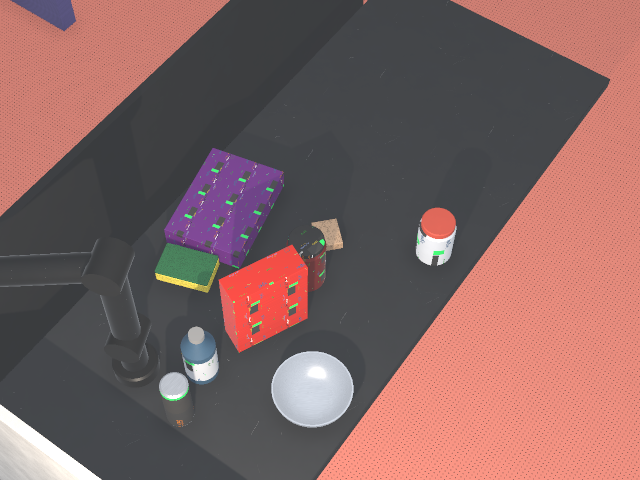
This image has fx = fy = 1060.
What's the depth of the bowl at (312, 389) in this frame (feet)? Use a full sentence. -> From the viewpoint of this photo, the bowl at (312, 389) is 6.8 ft away.
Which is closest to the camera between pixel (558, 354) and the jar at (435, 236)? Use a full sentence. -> Comparing how far pixel (558, 354) and the jar at (435, 236) are from the camera, the nearer is the jar at (435, 236).
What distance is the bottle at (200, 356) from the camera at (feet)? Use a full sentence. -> The bottle at (200, 356) appears at a camera distance of 6.5 ft.
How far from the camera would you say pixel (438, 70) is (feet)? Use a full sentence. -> The z-distance from the camera to pixel (438, 70) is 8.3 ft.
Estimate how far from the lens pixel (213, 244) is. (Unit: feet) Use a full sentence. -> Measured from the camera, pixel (213, 244) is 7.2 ft away.
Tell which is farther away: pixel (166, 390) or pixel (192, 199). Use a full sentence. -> Between pixel (166, 390) and pixel (192, 199), the more distant from the lens is pixel (192, 199).
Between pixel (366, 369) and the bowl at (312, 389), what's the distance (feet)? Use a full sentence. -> The bowl at (312, 389) lies at a distance from pixel (366, 369) of about 0.4 ft.
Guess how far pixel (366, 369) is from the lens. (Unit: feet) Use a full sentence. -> Pixel (366, 369) is at a depth of 6.9 ft.
